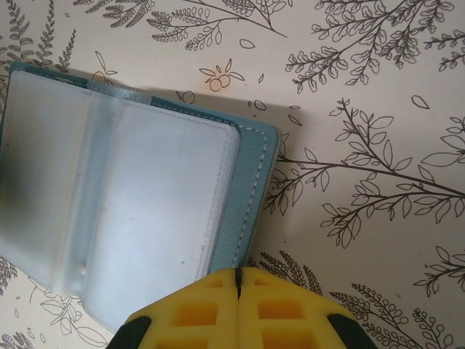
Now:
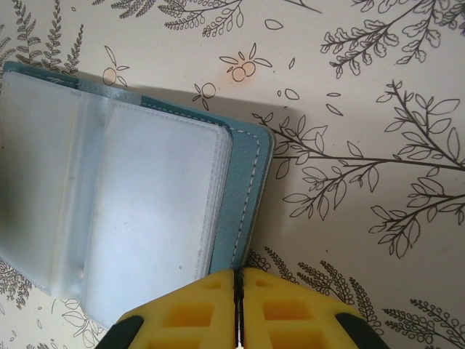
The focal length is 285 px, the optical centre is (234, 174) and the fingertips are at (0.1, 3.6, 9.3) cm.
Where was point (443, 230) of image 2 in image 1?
[378, 225]
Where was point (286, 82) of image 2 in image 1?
[256, 94]
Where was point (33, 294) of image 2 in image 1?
[11, 284]
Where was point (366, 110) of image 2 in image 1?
[321, 122]
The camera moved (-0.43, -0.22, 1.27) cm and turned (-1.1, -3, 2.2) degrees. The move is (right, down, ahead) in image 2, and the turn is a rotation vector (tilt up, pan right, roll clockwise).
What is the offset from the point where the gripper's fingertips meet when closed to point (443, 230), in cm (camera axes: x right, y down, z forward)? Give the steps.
In image 1: (378, 225)
Lens distortion: small
Without the rotation = (378, 225) rotated by (1.1, 3, -2.2) degrees = (399, 215)
Shift in x = 399 − 443 = -44 px
Pixels from centre = 399 − 234 = 165 px
Depth = (focal length × move right − pixels from centre × move ahead) ÷ shift = (285 × (-0.43) − 165 × 1.27) ÷ (-44) = (-122.55 − 209.55) ÷ (-44) = -332.1 ÷ (-44) = 7.5 cm
Right of the camera = (x − centre x) × depth ÷ focal length = (443 − 234) × 7.5 ÷ 285 = 5.5 cm
Down from the camera = (y − centre y) × depth ÷ focal length = (230 − 174) × 7.5 ÷ 285 = 1.5 cm
Offset = (right, down, depth) − fingertips = (5.5, 1.5, 7.5) − (0.1, 3.6, 9.3) = (5.4, -2.1, -1.8) cm
Is that point where the fingertips would close? no
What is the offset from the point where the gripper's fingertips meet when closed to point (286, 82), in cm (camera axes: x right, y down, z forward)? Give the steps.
In image 1: (256, 94)
Lens distortion: small
Without the rotation = (256, 94) rotated by (1.1, 3, -2.2) degrees = (268, 87)
Shift in x = 268 − 286 = -18 px
Pixels from centre = 268 − 234 = 34 px
Depth = (focal length × move right − pixels from centre × move ahead) ÷ shift = (285 × (-0.43) − 34 × 1.27) ÷ (-18) = (-122.55 − 43.18) ÷ (-18) = -165.73 ÷ (-18) = 9.2 cm
Right of the camera = (x − centre x) × depth ÷ focal length = (286 − 234) × 9.2 ÷ 285 = 1.7 cm
Down from the camera = (y − centre y) × depth ÷ focal length = (82 − 174) × 9.2 ÷ 285 = -3.0 cm
Offset = (right, down, depth) − fingertips = (1.7, -3.0, 9.2) − (0.1, 3.6, 9.3) = (1.6, -6.6, -0.1) cm
Is that point where the fingertips would close? no
